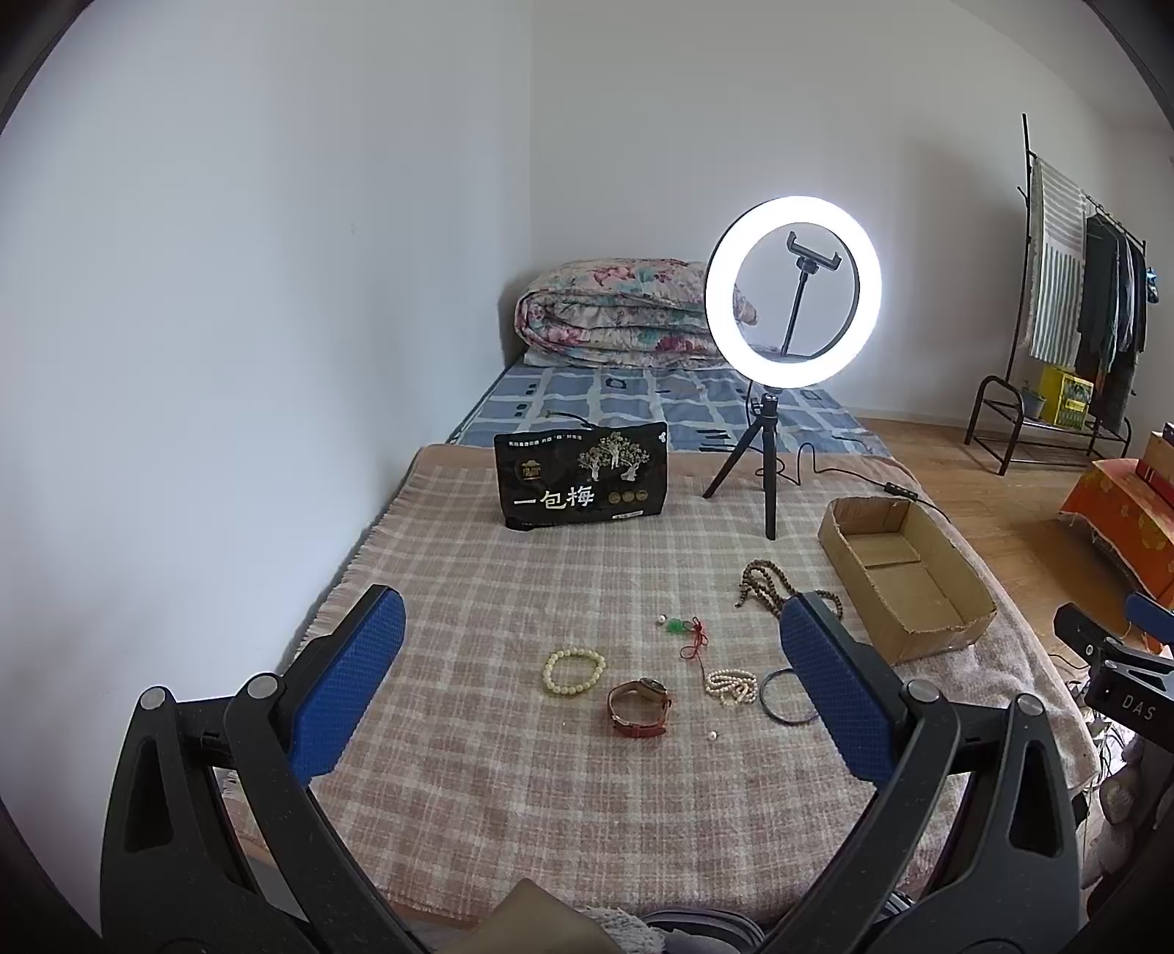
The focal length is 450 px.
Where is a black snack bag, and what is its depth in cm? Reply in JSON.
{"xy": [582, 485], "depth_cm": 62.6}
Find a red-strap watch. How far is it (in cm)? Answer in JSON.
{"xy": [639, 707], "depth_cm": 38.6}
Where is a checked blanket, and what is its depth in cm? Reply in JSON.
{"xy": [456, 588], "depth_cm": 52.3}
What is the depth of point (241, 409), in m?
0.355
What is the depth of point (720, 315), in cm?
50.2
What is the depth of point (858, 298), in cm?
50.0
